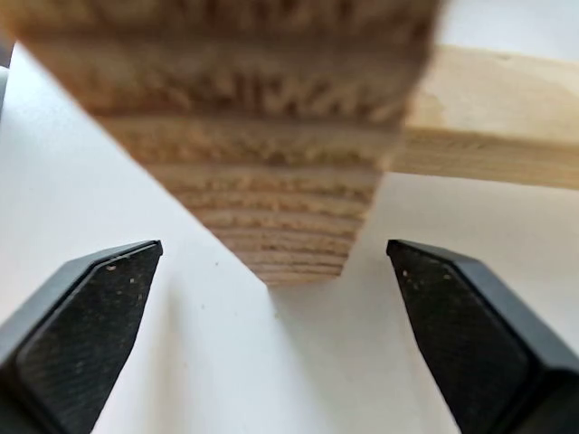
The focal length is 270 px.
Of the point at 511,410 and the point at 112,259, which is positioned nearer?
the point at 511,410

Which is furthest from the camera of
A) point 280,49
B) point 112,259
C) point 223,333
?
point 223,333

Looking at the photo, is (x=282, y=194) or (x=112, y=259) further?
(x=112, y=259)

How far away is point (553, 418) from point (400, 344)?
4.9cm

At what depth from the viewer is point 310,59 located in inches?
0.96

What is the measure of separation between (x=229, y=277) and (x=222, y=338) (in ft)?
0.07

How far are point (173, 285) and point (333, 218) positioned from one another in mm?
77

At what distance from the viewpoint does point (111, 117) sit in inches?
1.13

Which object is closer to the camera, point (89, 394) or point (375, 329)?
point (89, 394)

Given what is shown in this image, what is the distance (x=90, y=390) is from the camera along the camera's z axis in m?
0.06

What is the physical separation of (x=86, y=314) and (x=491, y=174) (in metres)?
0.14

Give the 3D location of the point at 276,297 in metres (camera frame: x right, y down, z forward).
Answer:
(-0.003, 0.024, 0.101)

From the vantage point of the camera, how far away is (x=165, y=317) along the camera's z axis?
0.10 m

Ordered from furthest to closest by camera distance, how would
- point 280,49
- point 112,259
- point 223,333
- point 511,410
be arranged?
point 223,333 > point 112,259 > point 511,410 > point 280,49

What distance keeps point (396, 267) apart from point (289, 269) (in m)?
0.04

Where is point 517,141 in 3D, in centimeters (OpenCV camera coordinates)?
(7.4, -2.9, 8.7)

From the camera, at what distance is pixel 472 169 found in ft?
0.34

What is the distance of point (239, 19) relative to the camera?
2.2 cm

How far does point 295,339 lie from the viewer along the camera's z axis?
96mm

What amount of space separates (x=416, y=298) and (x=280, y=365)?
4.9 centimetres

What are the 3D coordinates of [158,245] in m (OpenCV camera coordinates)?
(-0.046, 0.005, 0.100)

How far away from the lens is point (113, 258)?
7.3 cm

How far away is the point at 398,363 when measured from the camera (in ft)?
0.30
